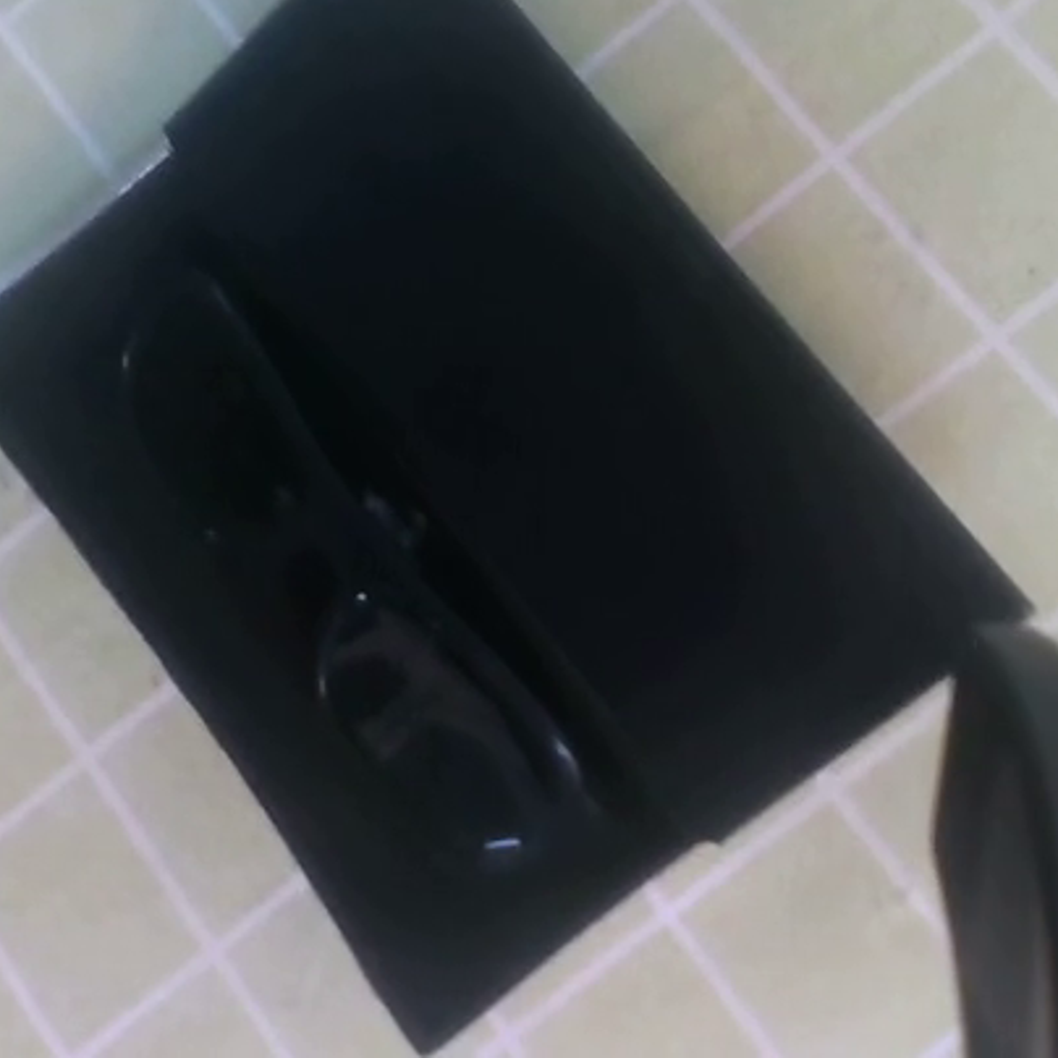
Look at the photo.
Input: Could you tell me whether the case at (684, 404) would fit into a gap 24 cm wide? (yes/no)
Output: yes
Input: Where along the depth axis is the case at (684, 404), counting from the camera, in centimetres?
Output: approx. 28.0 cm
